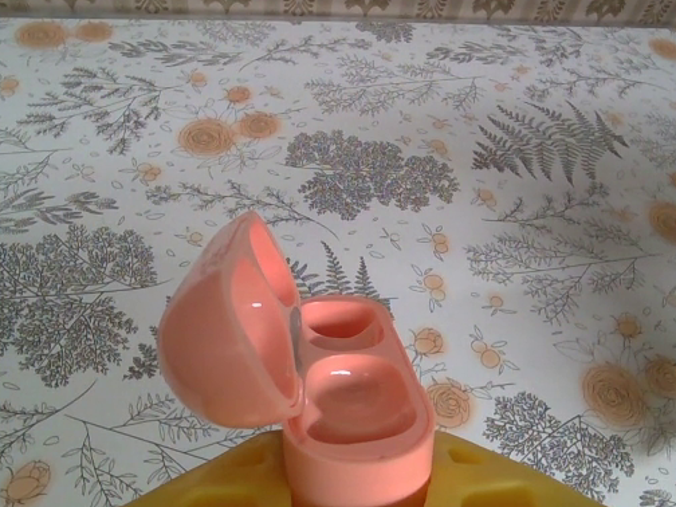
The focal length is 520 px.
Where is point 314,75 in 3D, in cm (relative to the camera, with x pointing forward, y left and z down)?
(45.5, 2.0, -15.3)

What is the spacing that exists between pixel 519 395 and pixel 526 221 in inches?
5.47

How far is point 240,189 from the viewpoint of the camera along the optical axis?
36.9 centimetres

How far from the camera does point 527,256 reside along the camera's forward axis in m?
0.365

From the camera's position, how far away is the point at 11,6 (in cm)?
48.7

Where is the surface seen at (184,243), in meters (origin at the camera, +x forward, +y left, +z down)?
(0.338, 0.099, -0.006)

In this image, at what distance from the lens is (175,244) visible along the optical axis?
0.336m

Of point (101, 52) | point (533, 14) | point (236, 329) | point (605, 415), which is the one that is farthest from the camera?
point (533, 14)

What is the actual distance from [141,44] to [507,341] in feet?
1.251

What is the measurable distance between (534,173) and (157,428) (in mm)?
330

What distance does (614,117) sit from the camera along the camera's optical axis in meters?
0.476

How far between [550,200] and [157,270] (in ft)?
0.954

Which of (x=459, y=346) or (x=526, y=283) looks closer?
(x=459, y=346)

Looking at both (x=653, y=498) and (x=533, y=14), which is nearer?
(x=653, y=498)

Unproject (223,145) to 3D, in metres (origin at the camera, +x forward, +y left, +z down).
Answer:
(0.392, 0.085, -0.080)

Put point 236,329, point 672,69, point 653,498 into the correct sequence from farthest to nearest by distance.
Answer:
point 672,69
point 653,498
point 236,329

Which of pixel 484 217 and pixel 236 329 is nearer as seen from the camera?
pixel 236 329

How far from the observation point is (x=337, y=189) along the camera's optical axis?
381 millimetres

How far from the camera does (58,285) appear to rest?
1.013ft

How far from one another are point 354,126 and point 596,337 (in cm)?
23.7

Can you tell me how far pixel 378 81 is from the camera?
1.519 feet

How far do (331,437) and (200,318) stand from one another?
2.4 cm

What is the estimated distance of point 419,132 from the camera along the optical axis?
429mm
